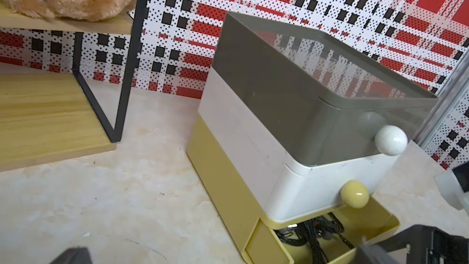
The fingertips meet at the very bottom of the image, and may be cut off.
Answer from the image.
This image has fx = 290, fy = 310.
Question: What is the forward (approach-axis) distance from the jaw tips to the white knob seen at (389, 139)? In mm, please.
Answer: 168 mm.

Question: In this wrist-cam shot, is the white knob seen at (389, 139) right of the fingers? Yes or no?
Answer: Yes.

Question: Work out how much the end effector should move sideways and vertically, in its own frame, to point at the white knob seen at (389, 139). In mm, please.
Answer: Right 164 mm, down 68 mm.

